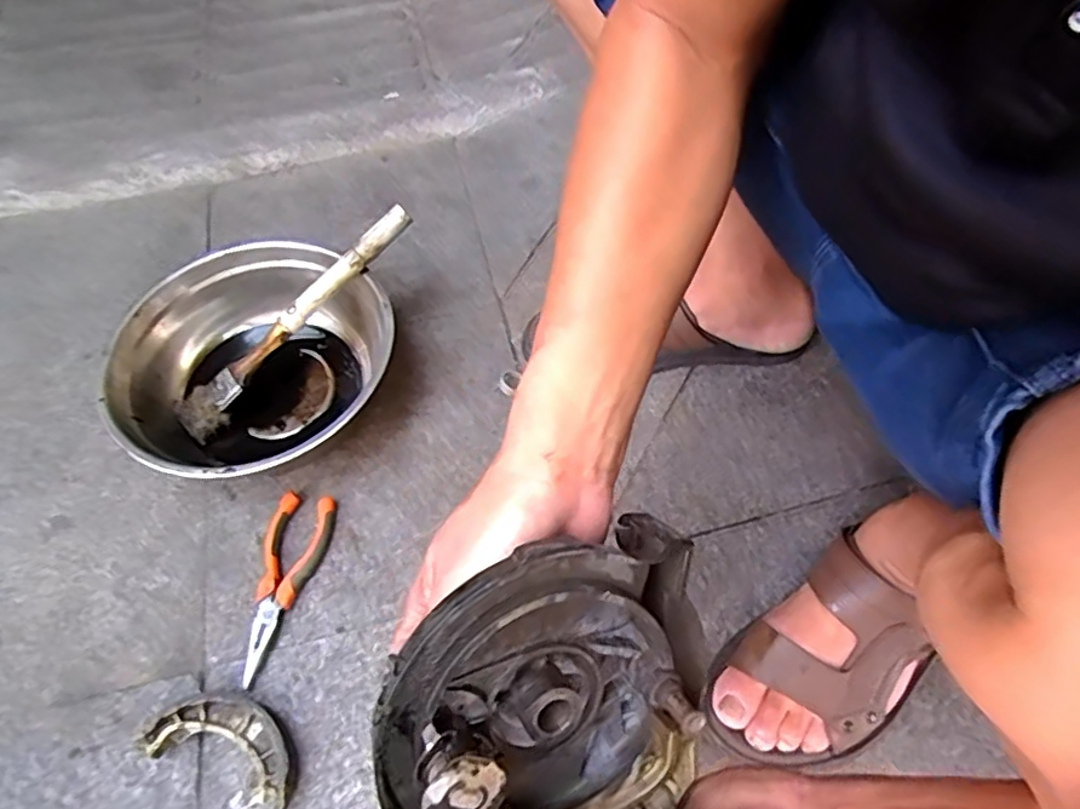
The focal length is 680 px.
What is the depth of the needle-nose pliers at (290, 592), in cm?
55.4
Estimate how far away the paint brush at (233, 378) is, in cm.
62.6
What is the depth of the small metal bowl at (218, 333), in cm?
62.5
